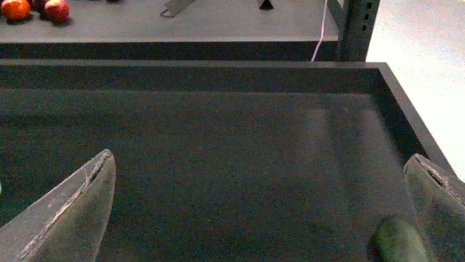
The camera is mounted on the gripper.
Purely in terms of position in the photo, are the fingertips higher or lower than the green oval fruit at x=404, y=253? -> Higher
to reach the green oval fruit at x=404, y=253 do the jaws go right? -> Yes
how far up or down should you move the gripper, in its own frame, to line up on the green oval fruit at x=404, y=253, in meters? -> down: 0.328
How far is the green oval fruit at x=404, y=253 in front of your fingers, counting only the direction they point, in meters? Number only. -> 0.197
